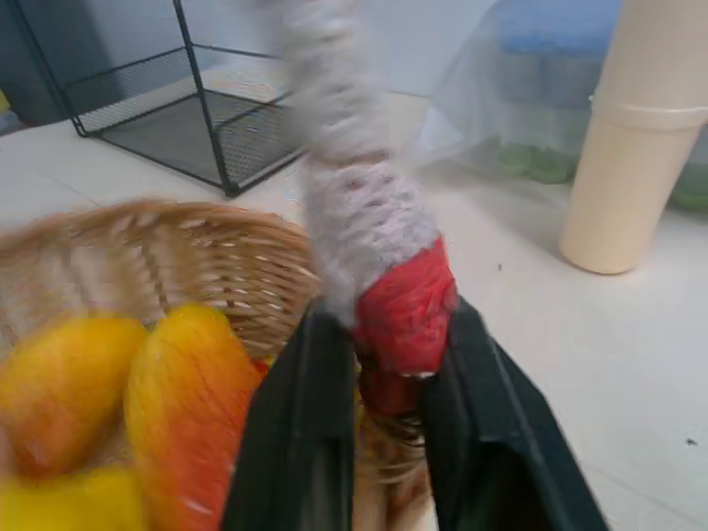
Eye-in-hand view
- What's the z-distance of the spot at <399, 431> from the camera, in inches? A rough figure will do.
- 3 inches
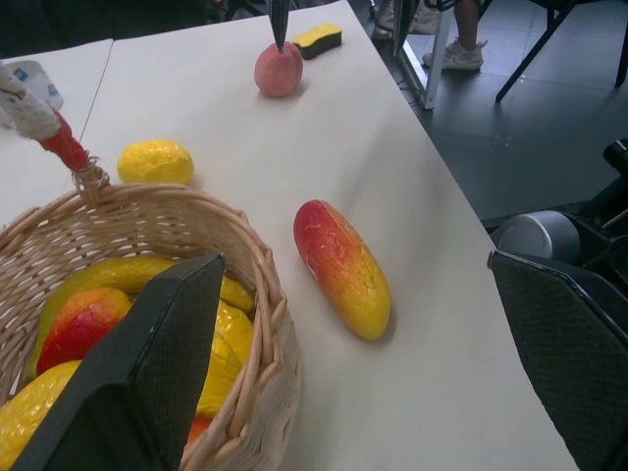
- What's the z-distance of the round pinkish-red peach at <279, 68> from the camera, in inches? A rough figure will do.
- 19 inches
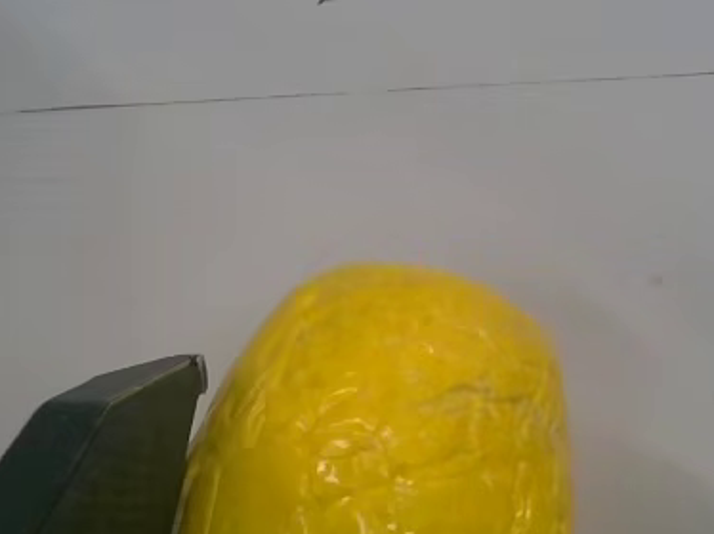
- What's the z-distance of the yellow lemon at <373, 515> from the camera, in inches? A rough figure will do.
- 3 inches
